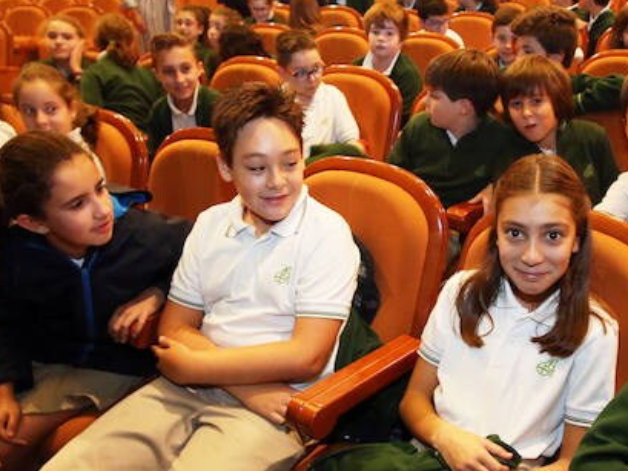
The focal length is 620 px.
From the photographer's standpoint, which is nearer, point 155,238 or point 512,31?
point 155,238

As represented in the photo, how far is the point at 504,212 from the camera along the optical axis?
1.25 metres

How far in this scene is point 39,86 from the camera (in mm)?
2609

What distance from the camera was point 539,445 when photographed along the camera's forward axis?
1.22 metres

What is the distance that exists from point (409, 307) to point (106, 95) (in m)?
2.53

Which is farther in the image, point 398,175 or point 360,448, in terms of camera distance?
point 398,175

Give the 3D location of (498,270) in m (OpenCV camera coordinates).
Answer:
(0.42, 0.08, 1.33)

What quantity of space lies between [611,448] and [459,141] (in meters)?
1.62

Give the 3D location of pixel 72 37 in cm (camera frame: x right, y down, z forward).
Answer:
(-131, -111, 401)

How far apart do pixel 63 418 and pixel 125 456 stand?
1.09 ft

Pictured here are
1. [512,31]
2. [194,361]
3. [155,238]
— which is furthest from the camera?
[512,31]

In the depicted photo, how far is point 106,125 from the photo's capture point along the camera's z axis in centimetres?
283

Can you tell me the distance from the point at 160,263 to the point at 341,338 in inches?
22.5

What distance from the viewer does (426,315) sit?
67.5 inches

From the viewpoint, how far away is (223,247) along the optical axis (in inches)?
67.0

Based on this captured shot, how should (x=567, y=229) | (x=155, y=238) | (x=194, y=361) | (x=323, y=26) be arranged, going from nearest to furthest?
(x=567, y=229) < (x=194, y=361) < (x=155, y=238) < (x=323, y=26)

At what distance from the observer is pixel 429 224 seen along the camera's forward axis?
1.68m

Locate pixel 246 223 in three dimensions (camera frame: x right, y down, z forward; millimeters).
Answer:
(-158, -27, 1690)

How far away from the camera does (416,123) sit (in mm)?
2596

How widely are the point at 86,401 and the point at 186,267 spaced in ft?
1.57

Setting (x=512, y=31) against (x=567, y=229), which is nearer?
(x=567, y=229)

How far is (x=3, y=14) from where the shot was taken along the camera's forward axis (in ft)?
26.5

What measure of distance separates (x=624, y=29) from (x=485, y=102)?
1.81 metres
